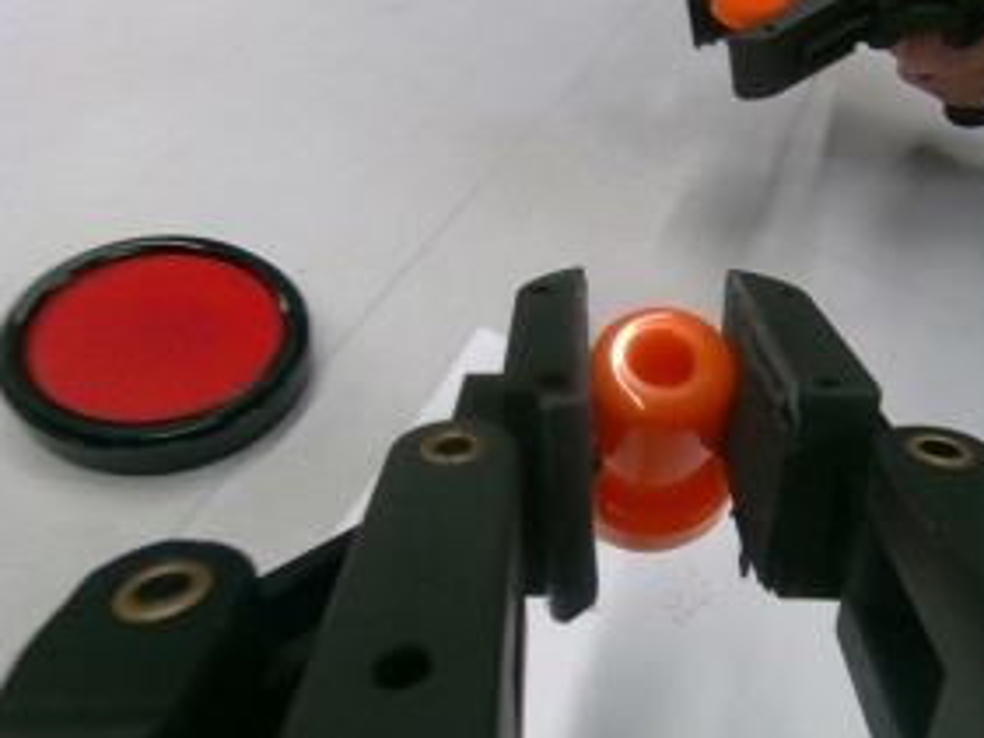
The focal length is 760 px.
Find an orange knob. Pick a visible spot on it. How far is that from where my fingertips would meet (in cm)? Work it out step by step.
Where the fingertips would meet: pixel (636, 376), depth: about 10.8 cm
Orange knob: pixel (660, 355), depth: about 10.1 cm
Forward = object depth - fingertip depth = 10.1 - 10.8 = -0.7 cm
Right of the fingertips: about 0.3 cm
Down from the fingertips: about -0.3 cm
Distance = sqrt(forward^2 + right^2 + down^2) = sqrt((-0.7)^2 + 0.3^2 + (-0.3)^2) = 0.8 cm
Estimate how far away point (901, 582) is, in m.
0.073
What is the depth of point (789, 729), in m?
0.169
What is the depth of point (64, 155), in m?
0.231
